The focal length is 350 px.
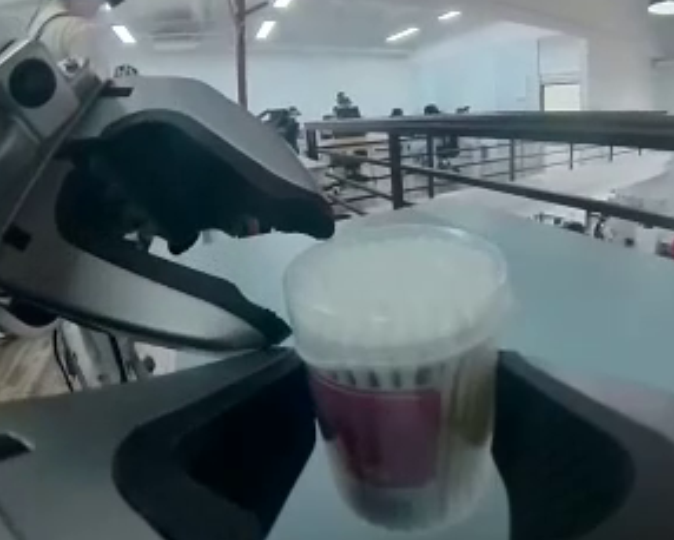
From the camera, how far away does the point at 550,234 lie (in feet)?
2.34

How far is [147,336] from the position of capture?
0.347ft

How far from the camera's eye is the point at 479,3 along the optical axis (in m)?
3.06

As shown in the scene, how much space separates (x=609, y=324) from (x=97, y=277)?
0.54 meters

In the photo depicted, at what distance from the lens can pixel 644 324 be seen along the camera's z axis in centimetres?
38.6

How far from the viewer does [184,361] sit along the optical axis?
463mm

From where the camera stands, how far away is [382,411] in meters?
0.08

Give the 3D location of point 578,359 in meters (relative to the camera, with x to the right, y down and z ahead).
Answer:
(0.280, 0.122, 0.373)

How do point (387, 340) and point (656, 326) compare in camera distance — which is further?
point (656, 326)

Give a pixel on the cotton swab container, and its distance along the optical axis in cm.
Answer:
(394, 376), 7.1 cm

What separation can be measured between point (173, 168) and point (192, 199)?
1.7cm

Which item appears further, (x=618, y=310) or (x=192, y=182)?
(x=618, y=310)

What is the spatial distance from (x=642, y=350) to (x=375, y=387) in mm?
461

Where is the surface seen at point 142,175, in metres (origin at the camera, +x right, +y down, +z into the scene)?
(-0.082, -0.035, 0.141)

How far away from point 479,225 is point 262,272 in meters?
0.53

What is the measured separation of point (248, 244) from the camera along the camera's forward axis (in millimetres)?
872

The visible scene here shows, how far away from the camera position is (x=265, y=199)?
0.13 metres
